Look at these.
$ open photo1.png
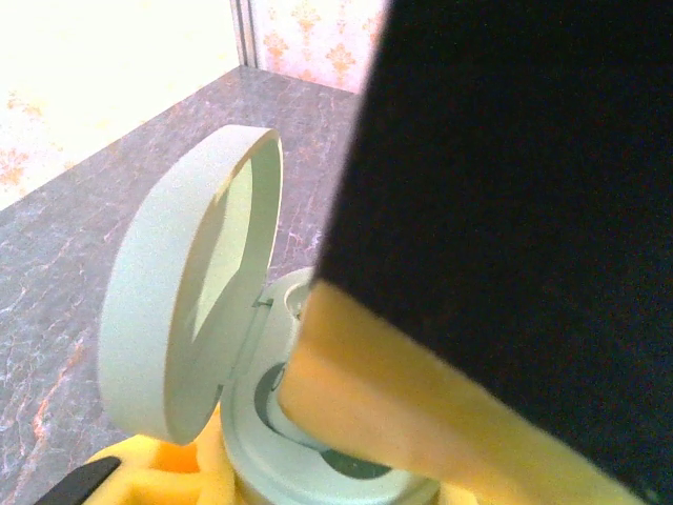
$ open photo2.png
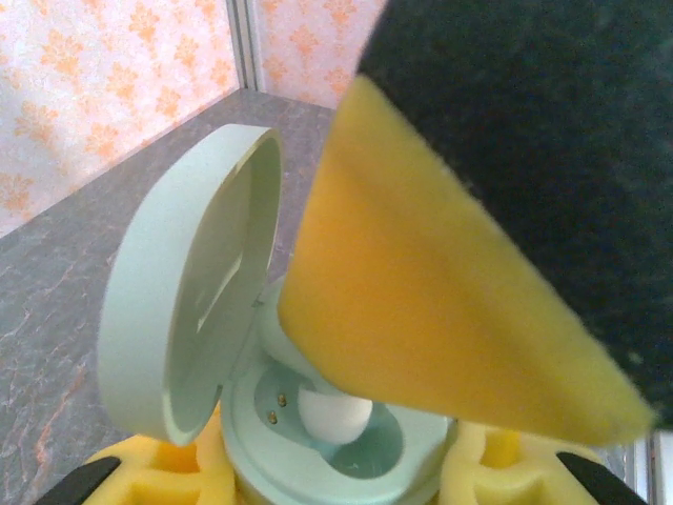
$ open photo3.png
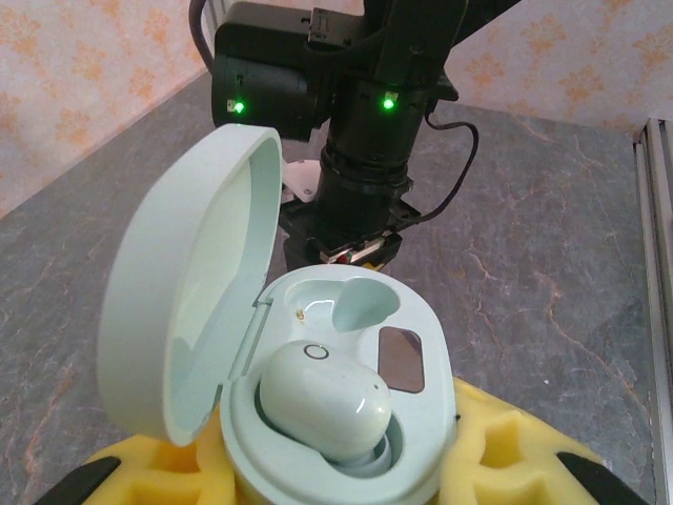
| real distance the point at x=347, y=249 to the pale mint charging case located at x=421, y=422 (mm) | 221 |
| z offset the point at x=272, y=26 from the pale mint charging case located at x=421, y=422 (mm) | 150 |
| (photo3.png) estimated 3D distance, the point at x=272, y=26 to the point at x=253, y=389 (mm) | 206 |
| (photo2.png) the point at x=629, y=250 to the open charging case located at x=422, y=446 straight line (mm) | 55 |
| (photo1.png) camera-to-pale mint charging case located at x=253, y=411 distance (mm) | 74 |
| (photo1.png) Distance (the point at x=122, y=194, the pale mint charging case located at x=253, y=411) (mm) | 539 |
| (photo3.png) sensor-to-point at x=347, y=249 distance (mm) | 285 |
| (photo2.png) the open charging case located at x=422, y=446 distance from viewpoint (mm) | 70 |
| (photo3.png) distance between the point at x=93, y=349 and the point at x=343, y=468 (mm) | 388 |
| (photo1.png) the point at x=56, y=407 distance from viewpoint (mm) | 344 |
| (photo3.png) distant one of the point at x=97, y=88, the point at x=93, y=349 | point at x=97, y=88 |
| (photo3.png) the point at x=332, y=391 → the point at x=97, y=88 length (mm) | 682 |
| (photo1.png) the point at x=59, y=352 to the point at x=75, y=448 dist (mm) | 97 |
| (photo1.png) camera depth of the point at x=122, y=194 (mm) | 536 |
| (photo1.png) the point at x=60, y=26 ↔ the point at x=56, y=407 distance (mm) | 465 |
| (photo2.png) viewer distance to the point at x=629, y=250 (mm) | 27 |
